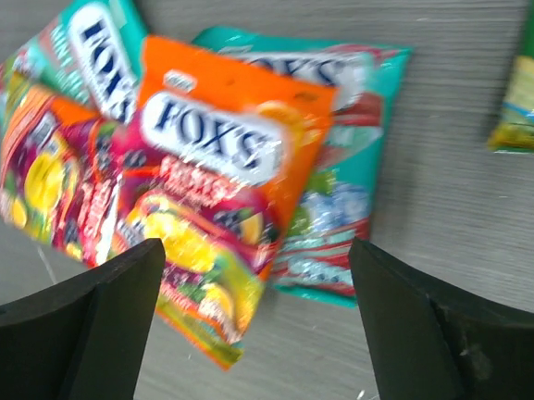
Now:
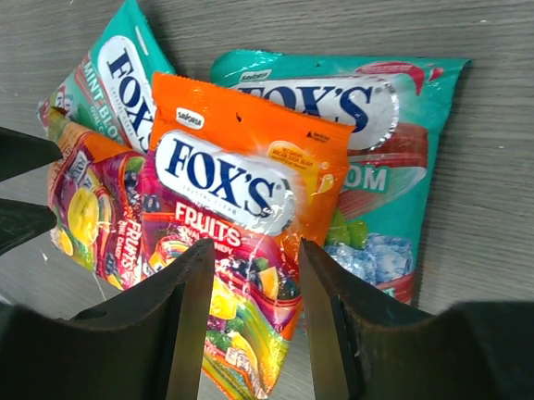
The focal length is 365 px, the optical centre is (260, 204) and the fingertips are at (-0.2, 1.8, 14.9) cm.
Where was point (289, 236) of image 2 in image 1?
[274, 184]
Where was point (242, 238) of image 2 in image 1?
[228, 189]
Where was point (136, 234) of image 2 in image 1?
[102, 201]
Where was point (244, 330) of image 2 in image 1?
[221, 279]
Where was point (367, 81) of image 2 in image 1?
[337, 56]
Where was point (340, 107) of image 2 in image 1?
[313, 77]
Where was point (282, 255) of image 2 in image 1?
[268, 202]
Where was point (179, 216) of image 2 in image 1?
[163, 171]
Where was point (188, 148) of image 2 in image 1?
[178, 107]
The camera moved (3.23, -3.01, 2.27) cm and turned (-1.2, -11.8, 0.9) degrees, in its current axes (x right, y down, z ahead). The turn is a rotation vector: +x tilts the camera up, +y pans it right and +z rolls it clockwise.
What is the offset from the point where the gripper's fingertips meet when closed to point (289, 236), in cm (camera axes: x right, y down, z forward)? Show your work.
Same point in image 1: (274, 184)
Lens distortion: small
With the camera's turn undone = (274, 184) rotated by (1.2, 11.8, -0.9) degrees = (351, 175)
Shift in x = 351 - 289 = 62 px
Pixels from centre = 351 - 260 = 91 px
Depth = (focal length * move right - pixels from centre * move ahead) / shift = (365 * 3.23 - 91 * 2.27) / 62 = (1178.95 - 206.57) / 62 = 972.38 / 62 = 15.7 cm
Right of the camera = (x - centre x) * depth / focal length = (289 - 260) * 15.7 / 365 = 1.2 cm
Down from the camera = (y - centre y) * depth / focal length = (236 - 204) * 15.7 / 365 = 1.4 cm
From the fingertips = (right, down, depth) - fingertips = (1.2, 1.4, 15.7) - (-0.2, 1.8, 14.9) = (1.4, -0.4, 0.8) cm
Between the fingers? maybe
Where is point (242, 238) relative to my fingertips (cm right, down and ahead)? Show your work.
Same point in image 1: (228, 189)
Lens distortion: small
With the camera's turn undone = (228, 189) rotated by (1.2, 11.8, -0.9) degrees = (303, 181)
Shift in x = 303 - 242 = 61 px
Pixels from centre = 303 - 260 = 43 px
Depth = (focal length * move right - pixels from centre * move ahead) / shift = (365 * 3.23 - 43 * 2.27) / 61 = (1178.95 - 97.61) / 61 = 1081.34 / 61 = 17.7 cm
Right of the camera = (x - centre x) * depth / focal length = (242 - 260) * 17.7 / 365 = -0.9 cm
Down from the camera = (y - centre y) * depth / focal length = (238 - 204) * 17.7 / 365 = 1.6 cm
From the fingertips = (right, down, depth) - fingertips = (-0.9, 1.6, 17.7) - (-0.2, 1.8, 14.9) = (-0.7, -0.2, 2.8) cm
Between the fingers? no
